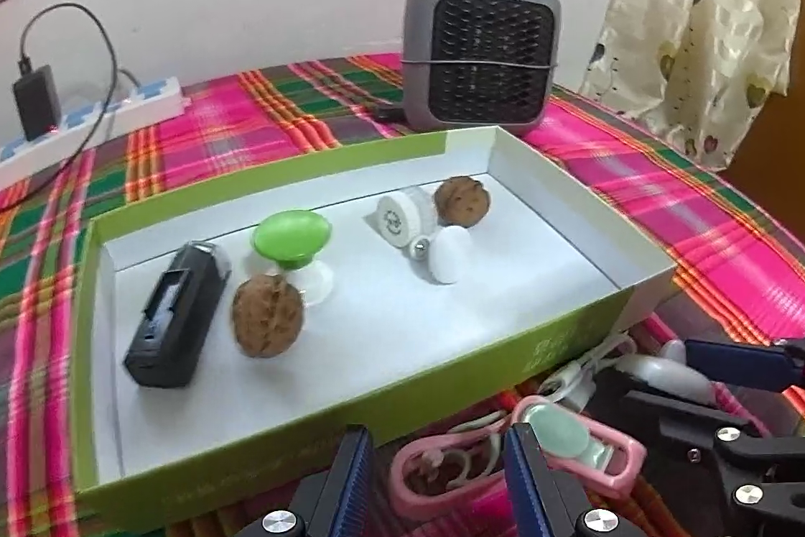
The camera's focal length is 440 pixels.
### Listing them left to right as the camera sees them, which should I name first, the white power strip @ [156, 102] or the white ball @ [452, 248]?
the white power strip

### Would the white power strip @ [156, 102] need a longer hook than the green-capped knob @ [288, 238] to pull it in to the camera?
yes

### Lowering the maximum range of a depth filter until one of the white power strip @ [156, 102] or the white ball @ [452, 248] is dropped, which goes first?
the white power strip

### If this photo were rotated 180 degrees, would the white power strip @ [156, 102] end up to the left or right of the green-capped knob @ [288, 238]?
right

### Suppose the white ball @ [452, 248] gets carried past the green-capped knob @ [288, 238] to its far side. Would it go right or left across the image?
left

